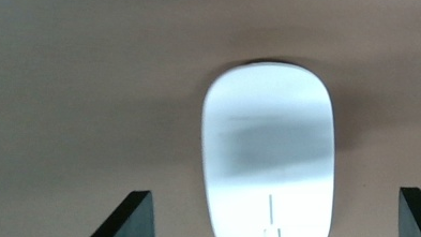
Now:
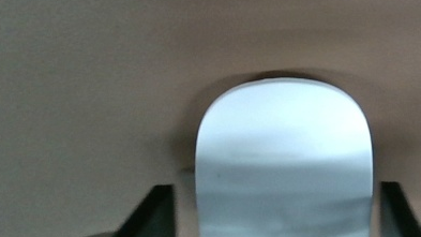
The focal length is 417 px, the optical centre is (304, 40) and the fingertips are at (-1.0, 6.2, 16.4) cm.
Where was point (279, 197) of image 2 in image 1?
[264, 150]
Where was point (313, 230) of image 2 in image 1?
[290, 177]
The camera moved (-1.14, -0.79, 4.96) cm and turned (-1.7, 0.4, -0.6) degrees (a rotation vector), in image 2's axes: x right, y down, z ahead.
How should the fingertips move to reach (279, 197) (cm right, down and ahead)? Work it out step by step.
In image 1: (264, 150)
Lens distortion: small
With the camera's turn undone = (264, 150) rotated by (1.7, -0.4, 0.6) degrees = (260, 137)
Parallax in y = 137 - 197 = -60 px
Pixels from centre = 137 - 40 = 97 px
Depth = (focal length * move down - pixels from centre * move ahead) / parallax = (417 * (-0.79) - 97 * 4.96) / (-60) = (-329.43 - 481.12) / (-60) = -810.55 / (-60) = 13.5 cm
Right of the camera = (x - centre x) * depth / focal length = (279 - 304) * 13.5 / 417 = -0.8 cm
Down from the camera = (y - centre y) * depth / focal length = (197 - 40) * 13.5 / 417 = 5.1 cm
Offset = (right, down, depth) - fingertips = (-0.8, 5.1, 13.5) - (-1.0, 6.2, 16.4) = (0.2, -1.1, -2.9) cm
Is that point where the fingertips would close? maybe
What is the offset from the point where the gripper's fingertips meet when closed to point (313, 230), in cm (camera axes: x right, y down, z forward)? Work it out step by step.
In image 1: (290, 177)
Lens distortion: small
With the camera's turn undone = (290, 177) rotated by (1.7, -0.4, 0.6) degrees = (286, 163)
Parallax in y = 163 - 230 = -67 px
Pixels from centre = 163 - 40 = 123 px
Depth = (focal length * move down - pixels from centre * move ahead) / parallax = (417 * (-0.79) - 123 * 4.96) / (-67) = (-329.43 - 610.08) / (-67) = -939.51 / (-67) = 14.0 cm
Right of the camera = (x - centre x) * depth / focal length = (313 - 304) * 14.0 / 417 = 0.3 cm
Down from the camera = (y - centre y) * depth / focal length = (230 - 40) * 14.0 / 417 = 6.4 cm
Offset = (right, down, depth) - fingertips = (0.3, 6.4, 14.0) - (-1.0, 6.2, 16.4) = (1.3, 0.2, -2.4) cm
Is that point where the fingertips would close? yes
